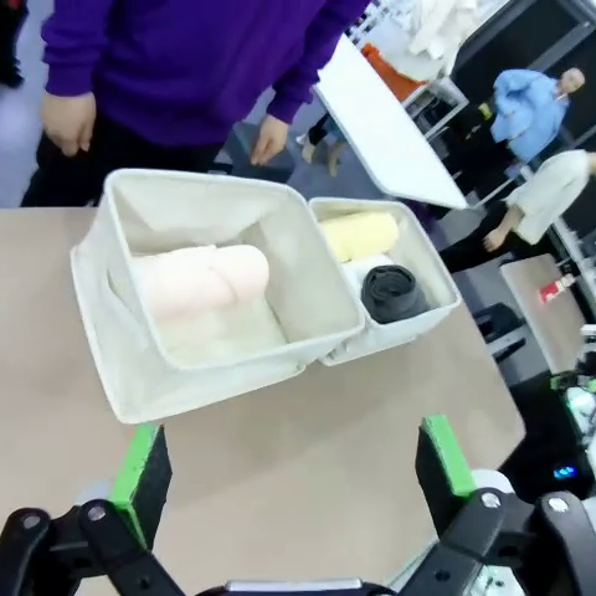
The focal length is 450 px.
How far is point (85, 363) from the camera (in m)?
0.44
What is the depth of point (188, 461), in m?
0.45
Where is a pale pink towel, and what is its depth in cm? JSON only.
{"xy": [183, 282], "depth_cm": 48.1}
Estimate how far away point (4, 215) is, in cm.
45.0
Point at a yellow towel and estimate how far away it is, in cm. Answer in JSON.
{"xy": [359, 235], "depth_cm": 73.9}
